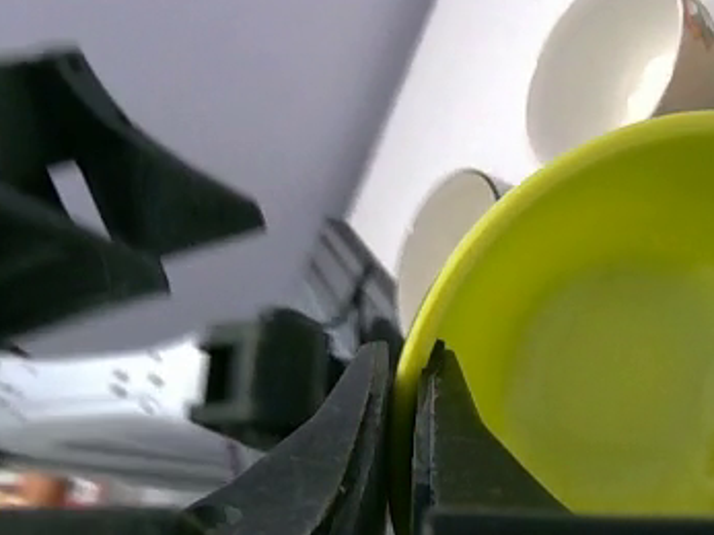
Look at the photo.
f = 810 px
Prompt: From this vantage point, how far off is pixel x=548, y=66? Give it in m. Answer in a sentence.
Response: Pixel x=548, y=66 has a depth from the camera of 0.444 meters.

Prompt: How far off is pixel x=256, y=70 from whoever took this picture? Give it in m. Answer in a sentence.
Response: The z-distance from the camera to pixel x=256, y=70 is 0.764 meters.

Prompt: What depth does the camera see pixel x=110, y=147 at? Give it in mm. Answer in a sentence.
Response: The camera is separated from pixel x=110, y=147 by 350 millimeters.

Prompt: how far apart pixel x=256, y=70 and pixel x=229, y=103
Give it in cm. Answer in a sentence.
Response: The distance from pixel x=256, y=70 to pixel x=229, y=103 is 4.0 centimeters.

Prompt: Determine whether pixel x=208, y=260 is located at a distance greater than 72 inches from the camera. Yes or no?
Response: No

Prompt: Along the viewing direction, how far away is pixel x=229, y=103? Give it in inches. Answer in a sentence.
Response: The depth of pixel x=229, y=103 is 30.3 inches.

